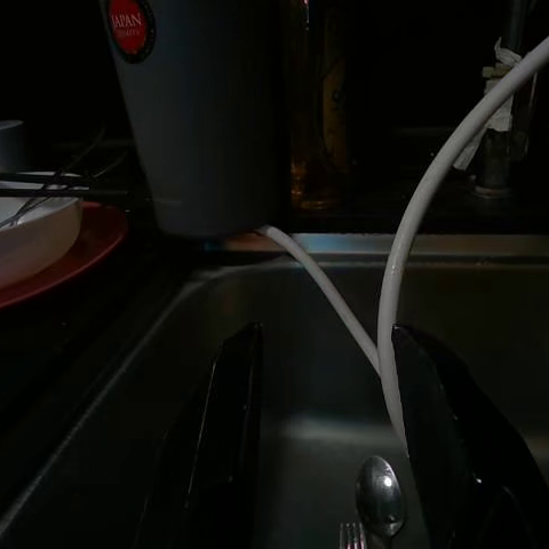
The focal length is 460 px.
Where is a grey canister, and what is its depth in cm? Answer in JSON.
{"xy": [195, 60], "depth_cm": 32.0}
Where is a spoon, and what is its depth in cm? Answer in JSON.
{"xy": [380, 500], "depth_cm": 39.9}
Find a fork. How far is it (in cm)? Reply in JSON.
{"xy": [350, 528], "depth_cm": 38.8}
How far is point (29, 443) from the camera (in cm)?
22.2
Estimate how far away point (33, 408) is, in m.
0.231
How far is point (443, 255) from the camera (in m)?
0.388
